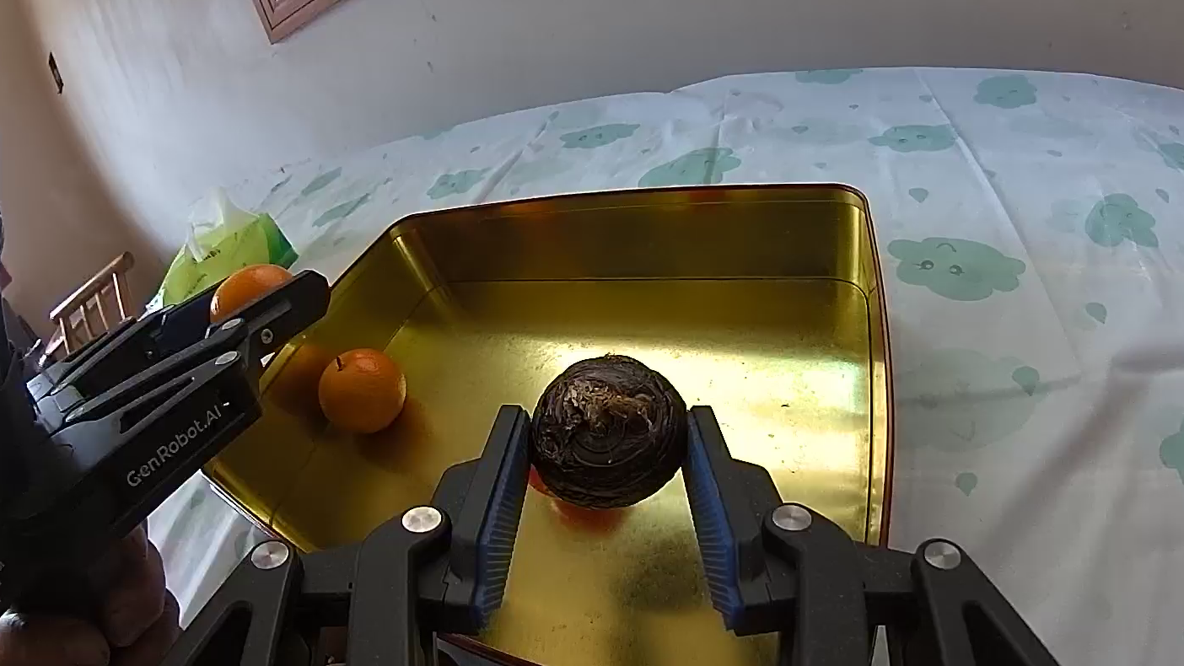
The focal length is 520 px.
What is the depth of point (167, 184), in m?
1.203
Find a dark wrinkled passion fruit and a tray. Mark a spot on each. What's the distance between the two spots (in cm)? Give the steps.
Dark wrinkled passion fruit: pixel (610, 436), depth ≈ 10.8 cm
Tray: pixel (746, 295), depth ≈ 21.9 cm
Gap in the image plane ≈ 6.6 cm
Depth gap = 21.9 - 10.8 = 11.1 cm
Distance = √(gap in the image plane² + depth gap²) = √(6.6² + 11.1²) = 12.9 cm
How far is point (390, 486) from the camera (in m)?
0.190
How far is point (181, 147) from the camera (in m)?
1.034
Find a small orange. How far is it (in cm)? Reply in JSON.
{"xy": [363, 386], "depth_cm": 20.2}
